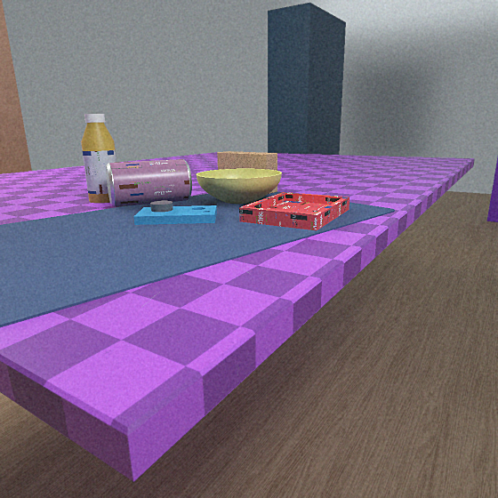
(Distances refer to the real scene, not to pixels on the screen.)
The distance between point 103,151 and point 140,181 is 101 mm.
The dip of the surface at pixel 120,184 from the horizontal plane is 83 deg.
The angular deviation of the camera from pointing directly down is 73 deg.
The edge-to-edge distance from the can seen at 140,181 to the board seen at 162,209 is 56 mm.
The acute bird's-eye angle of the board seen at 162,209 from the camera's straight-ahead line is 88 deg.
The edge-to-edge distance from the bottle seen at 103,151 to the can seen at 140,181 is 17 mm.
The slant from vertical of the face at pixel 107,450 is 0 deg.
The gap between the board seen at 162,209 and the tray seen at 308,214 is 31 mm.
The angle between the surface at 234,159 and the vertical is 0 deg.
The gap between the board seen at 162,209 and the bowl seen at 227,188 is 38 mm.
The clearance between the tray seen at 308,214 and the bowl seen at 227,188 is 15 mm.
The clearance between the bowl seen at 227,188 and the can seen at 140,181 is 8 mm.
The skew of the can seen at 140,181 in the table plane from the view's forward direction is 67 deg.
